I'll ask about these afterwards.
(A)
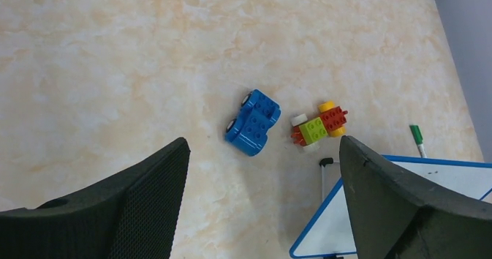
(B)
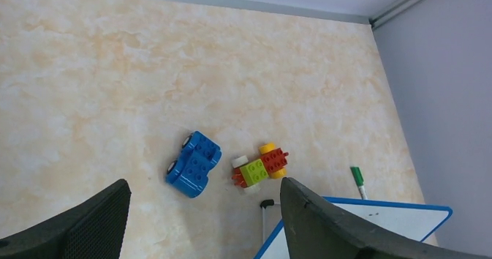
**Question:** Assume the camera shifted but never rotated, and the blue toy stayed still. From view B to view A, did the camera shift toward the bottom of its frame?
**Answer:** Yes.

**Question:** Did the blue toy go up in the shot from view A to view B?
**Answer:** No.

